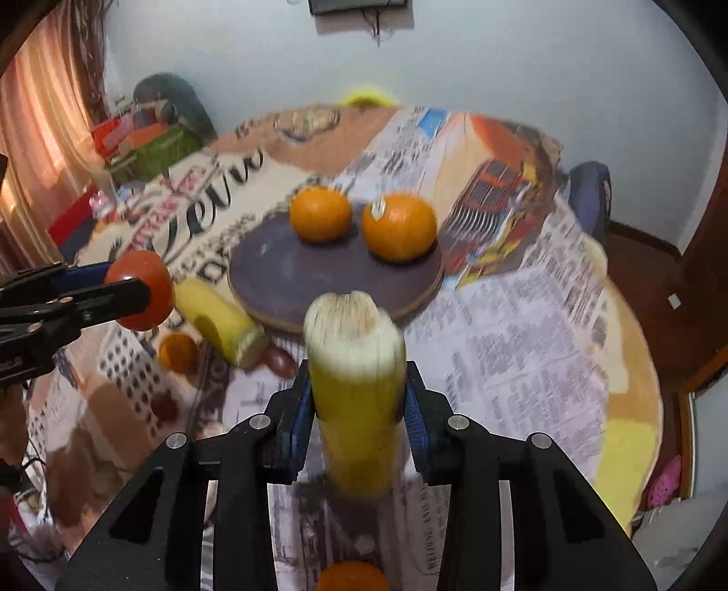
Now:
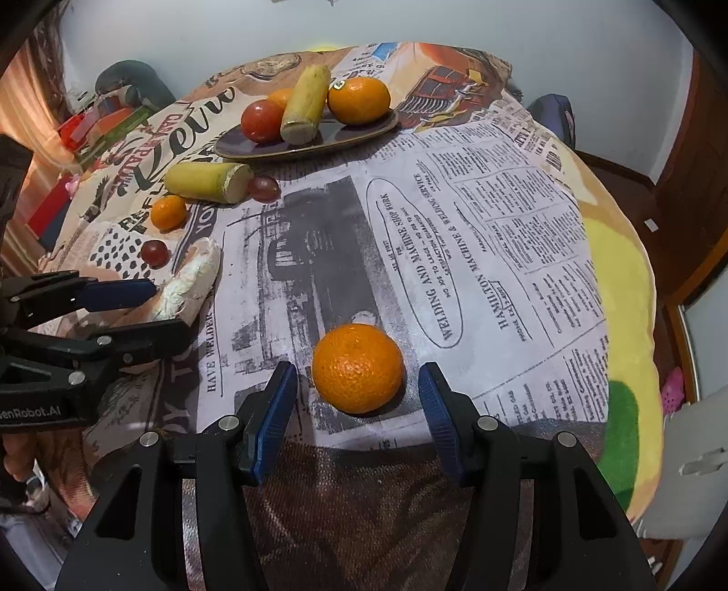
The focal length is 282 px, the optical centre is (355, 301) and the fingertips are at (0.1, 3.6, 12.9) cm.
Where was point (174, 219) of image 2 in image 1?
[183, 365]
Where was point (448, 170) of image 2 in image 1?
[485, 367]
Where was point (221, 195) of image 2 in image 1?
[234, 362]
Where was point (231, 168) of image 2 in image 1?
[244, 335]
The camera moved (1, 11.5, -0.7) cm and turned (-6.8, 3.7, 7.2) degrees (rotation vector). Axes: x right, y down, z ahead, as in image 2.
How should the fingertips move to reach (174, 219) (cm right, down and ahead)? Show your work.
Match in image 1: (183, 365)
Lens distortion: too large to triangulate
Depth ≈ 19.3 cm
Right of the camera ≈ -15.2 cm
Down from the camera ≈ -6.8 cm
Offset = (right, down, depth) - fingertips = (-15.2, -6.8, 19.3) - (0.1, 3.6, 12.9) = (-15.3, -10.4, 6.4) cm
If I closed now, would that point be between the fingertips? no
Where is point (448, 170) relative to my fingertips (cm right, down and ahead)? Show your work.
Match in image 1: (485, 367)
Lens distortion: too large to triangulate
Depth ≈ 19.3 cm
Right of the camera ≈ 7.2 cm
Down from the camera ≈ -10.2 cm
Offset = (right, down, depth) - fingertips = (7.2, -10.2, 19.3) - (0.1, 3.6, 12.9) = (7.1, -13.8, 6.4) cm
If I closed now, would that point be between the fingertips? no
